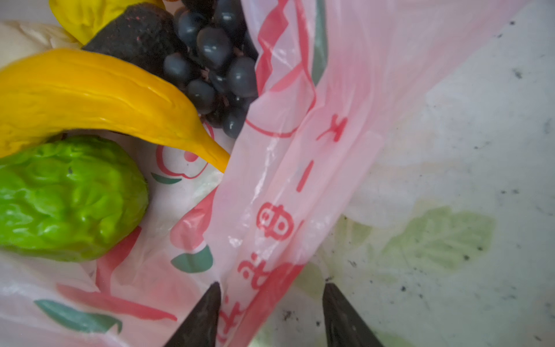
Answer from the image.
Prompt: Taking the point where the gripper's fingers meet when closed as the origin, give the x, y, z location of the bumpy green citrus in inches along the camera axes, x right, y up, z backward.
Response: (-3.9, 1.8, -0.1)

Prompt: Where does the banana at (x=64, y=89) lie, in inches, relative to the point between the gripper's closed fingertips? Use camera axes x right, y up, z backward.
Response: (-3.3, 3.4, 0.6)

